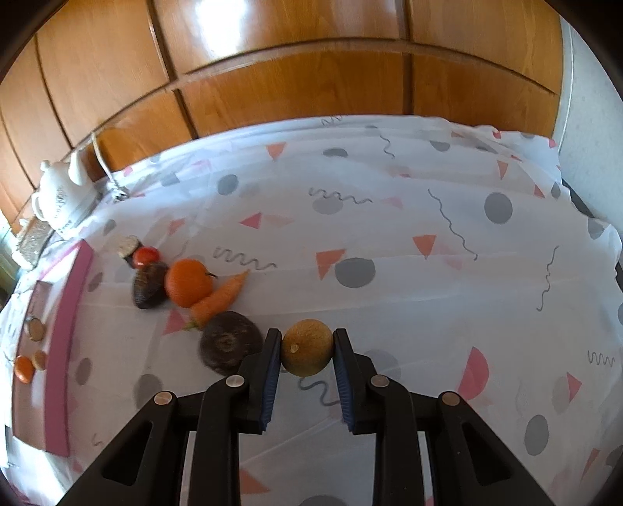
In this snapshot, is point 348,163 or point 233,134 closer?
point 348,163

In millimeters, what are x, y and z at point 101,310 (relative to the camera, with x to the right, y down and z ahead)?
(-223, 42, 188)

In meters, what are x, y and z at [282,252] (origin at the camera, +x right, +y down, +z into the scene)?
(-0.019, -0.016, 0.201)

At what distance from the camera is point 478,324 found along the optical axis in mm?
134

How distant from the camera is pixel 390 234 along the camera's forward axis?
19.6 centimetres

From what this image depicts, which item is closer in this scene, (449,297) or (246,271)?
(449,297)

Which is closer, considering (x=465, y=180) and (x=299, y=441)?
(x=299, y=441)

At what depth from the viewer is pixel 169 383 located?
0.458 ft

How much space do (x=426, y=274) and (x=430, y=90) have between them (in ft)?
1.104

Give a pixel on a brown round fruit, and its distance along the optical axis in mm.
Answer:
(307, 352), 104 mm

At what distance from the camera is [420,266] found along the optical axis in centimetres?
17.1

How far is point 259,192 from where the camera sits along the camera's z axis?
0.261m

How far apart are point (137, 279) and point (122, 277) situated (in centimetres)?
6.8

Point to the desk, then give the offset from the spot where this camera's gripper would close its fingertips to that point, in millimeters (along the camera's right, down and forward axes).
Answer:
(408, 280), offset (75, -30, 36)

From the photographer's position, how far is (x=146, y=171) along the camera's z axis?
0.377 meters

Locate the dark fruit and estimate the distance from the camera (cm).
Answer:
(229, 344), 13.5 cm

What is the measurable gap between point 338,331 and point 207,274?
4.39 inches

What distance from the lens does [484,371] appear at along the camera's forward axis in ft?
0.374

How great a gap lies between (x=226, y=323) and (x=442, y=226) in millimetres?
199

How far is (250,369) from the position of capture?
86 mm
